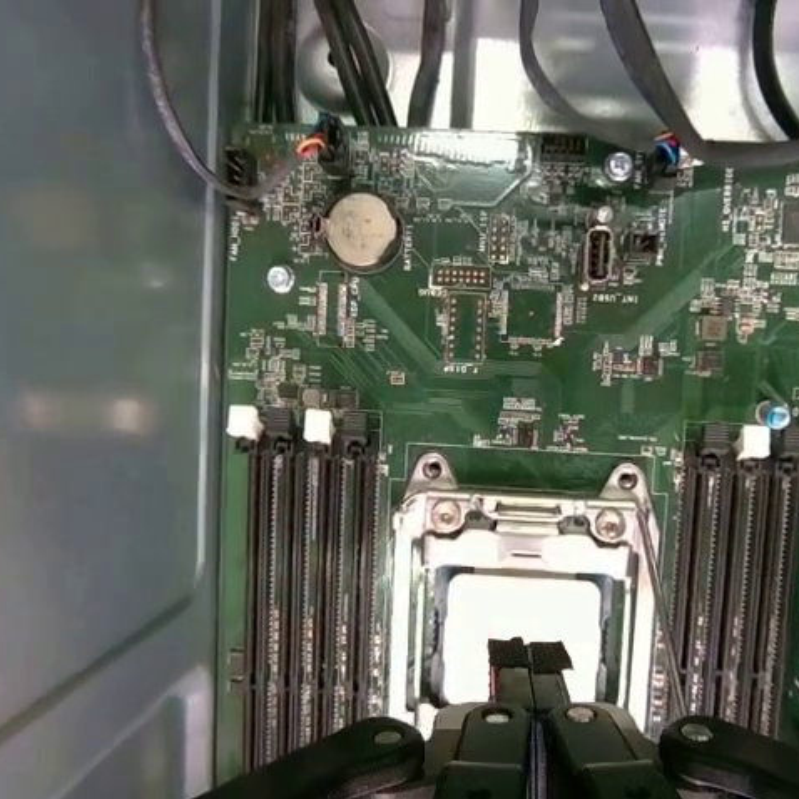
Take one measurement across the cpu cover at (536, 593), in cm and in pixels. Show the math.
True size ≈ 7.7 cm
Endpoints: (389, 592), (655, 595)
Apparent size = √((655 − 389)² + (595 − 592)²) = 266 px
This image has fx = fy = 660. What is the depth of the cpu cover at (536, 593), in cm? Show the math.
Distance from the camera = focal length × true size ÷ apparent size = 660 × 7.7 ÷ 266 = 19.1 cm
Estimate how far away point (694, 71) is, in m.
0.194
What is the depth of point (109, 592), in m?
0.147
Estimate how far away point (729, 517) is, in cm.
18.6
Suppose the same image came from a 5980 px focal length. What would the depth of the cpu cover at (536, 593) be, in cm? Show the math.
Distance from the camera = focal length × true size ÷ apparent size = 5980 × 7.7 ÷ 266 = 173.1 cm
